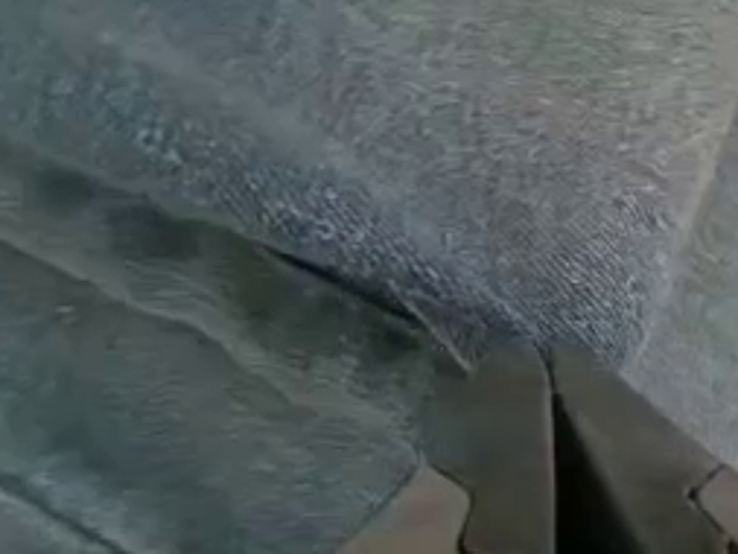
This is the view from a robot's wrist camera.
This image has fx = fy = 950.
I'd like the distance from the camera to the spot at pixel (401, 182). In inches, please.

About 5.5 inches from the camera.

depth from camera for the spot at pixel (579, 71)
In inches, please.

5.6 inches or so.

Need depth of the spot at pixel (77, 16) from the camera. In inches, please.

It's 5.7 inches away.

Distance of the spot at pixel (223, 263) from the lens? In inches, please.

Roughly 5.9 inches from the viewpoint.

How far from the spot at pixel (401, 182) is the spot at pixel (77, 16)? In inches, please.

2.2 inches

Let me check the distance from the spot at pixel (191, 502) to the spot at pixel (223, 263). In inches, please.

Roughly 1.4 inches in a straight line.

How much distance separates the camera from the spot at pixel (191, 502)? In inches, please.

5.8 inches or so.

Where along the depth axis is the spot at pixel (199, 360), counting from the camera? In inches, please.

Roughly 6.0 inches.

